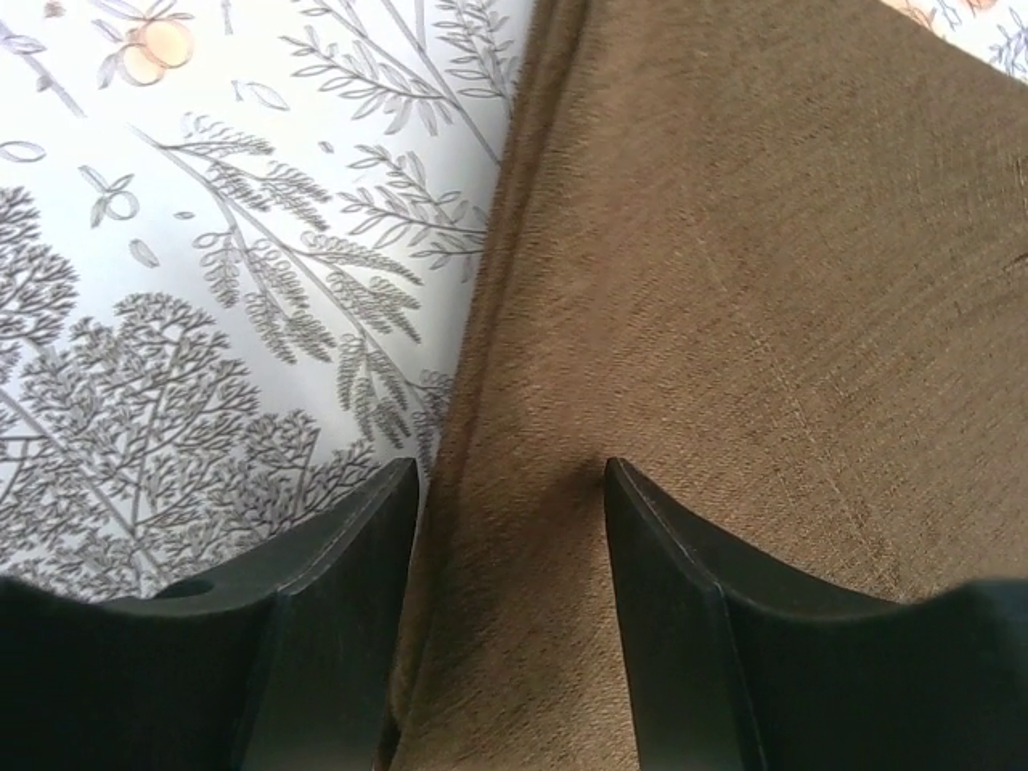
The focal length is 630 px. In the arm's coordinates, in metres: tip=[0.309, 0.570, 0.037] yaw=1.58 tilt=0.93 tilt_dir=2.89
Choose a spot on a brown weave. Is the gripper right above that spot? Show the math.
Brown weave: at (755, 273)
Going straight down, the gripper lands at: (508, 473)
Offset right in the image ≈ 0.073 m
Offset up in the image ≈ 0.052 m
Image right, in the arm's axes = (cos(yaw), sin(yaw)) = (cos(1.58), sin(1.58)) = (-0.009, 1.000)
Image up, in the arm's axes = (-sin(yaw), cos(yaw)) = (-1.000, -0.009)
Move = offset right * image right + offset up * image up = 0.073 * (-0.009, 1.000) + 0.052 * (-1.000, -0.009) = (-0.053, 0.073) m
New position = tip + move = (0.309, 0.570) + (-0.053, 0.073) = (0.256, 0.643) m
Distance to move = sqrt((-0.053)^2 + 0.073^2) = 0.090 m
Lined up (within 0.02 m)? 0.090 >= 0.02, so no
